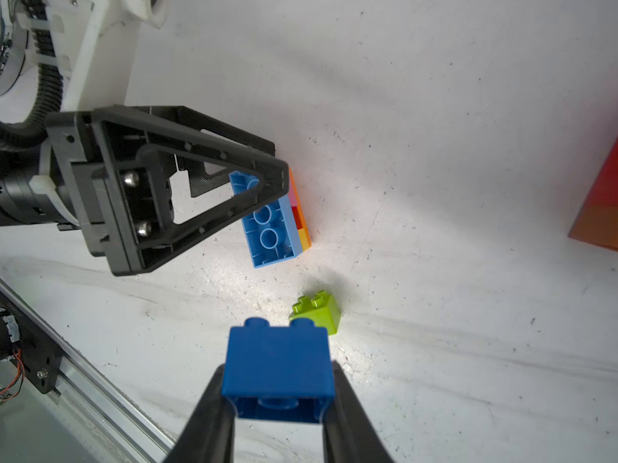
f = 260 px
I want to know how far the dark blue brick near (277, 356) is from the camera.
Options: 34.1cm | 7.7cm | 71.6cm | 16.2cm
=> 7.7cm
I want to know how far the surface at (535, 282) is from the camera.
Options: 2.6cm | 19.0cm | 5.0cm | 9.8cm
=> 19.0cm
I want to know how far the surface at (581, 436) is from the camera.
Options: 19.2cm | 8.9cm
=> 19.2cm
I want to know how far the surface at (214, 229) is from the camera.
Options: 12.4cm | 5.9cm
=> 12.4cm
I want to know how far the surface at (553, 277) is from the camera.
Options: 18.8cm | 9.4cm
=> 18.8cm
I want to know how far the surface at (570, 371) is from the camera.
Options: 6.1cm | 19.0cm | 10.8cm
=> 19.0cm
